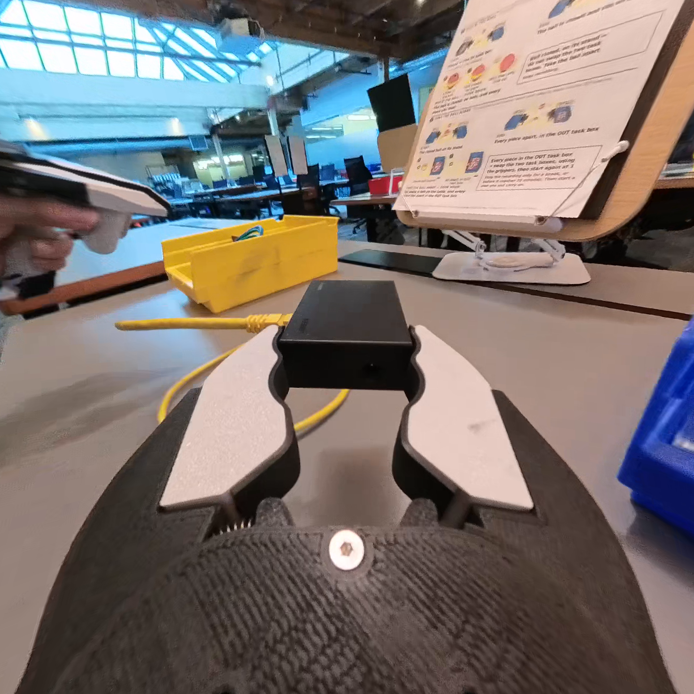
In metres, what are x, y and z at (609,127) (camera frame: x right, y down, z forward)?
(0.277, -0.231, 0.306)

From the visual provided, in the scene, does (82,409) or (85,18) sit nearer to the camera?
(82,409)

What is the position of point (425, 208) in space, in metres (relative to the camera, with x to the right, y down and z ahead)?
(0.125, -0.222, 0.465)

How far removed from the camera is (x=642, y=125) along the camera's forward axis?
0.290 m

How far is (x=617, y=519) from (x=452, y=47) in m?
0.640

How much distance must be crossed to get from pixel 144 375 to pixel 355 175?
184.27 inches

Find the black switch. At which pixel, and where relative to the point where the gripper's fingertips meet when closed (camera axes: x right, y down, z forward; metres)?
(345, 319), offset (-0.001, -0.004, -0.015)

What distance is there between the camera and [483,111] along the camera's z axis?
411mm

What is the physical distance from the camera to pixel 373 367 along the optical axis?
118mm

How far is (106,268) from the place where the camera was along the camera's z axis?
697 millimetres

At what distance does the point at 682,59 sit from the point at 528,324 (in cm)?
27.3

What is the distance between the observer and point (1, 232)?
0.229 metres

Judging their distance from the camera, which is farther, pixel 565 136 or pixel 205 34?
pixel 205 34

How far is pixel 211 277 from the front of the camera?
1.471 ft

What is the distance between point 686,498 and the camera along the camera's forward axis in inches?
5.07

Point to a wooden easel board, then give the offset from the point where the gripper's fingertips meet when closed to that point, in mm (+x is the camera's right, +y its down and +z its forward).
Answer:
(638,180), offset (291, -158, 146)

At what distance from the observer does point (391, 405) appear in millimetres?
253

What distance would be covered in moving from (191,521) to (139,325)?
0.716 feet

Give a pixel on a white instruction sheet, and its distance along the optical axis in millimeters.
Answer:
(526,112), 368 millimeters

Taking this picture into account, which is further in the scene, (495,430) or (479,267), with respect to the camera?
(479,267)

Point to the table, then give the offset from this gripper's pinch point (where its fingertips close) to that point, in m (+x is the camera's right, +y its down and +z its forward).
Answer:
[526, 356], offset (0.177, 0.018, 0.144)
